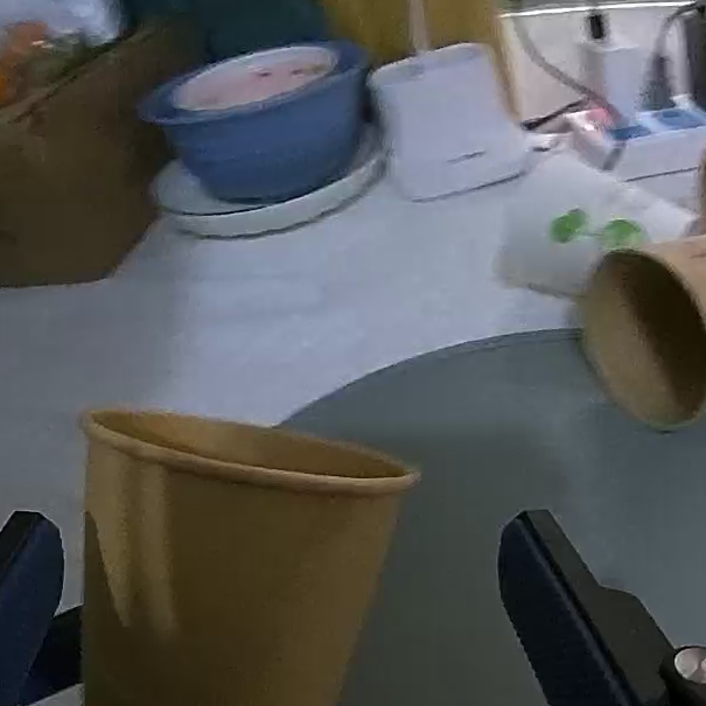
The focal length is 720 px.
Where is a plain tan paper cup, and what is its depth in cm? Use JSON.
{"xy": [235, 550], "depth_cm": 11.6}
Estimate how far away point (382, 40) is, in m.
0.51
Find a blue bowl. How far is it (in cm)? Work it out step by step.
Location: (287, 144)
Opposite edges: (172, 147), (363, 108)
Apparent size = √((363 - 172)² + (147 - 108)²) = 195 px
True size ≈ 13.5 cm
Depth = focal length × true size / apparent size = 720 × 13.5 / 195 = 49.8 cm
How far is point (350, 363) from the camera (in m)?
0.35
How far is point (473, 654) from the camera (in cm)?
20.7
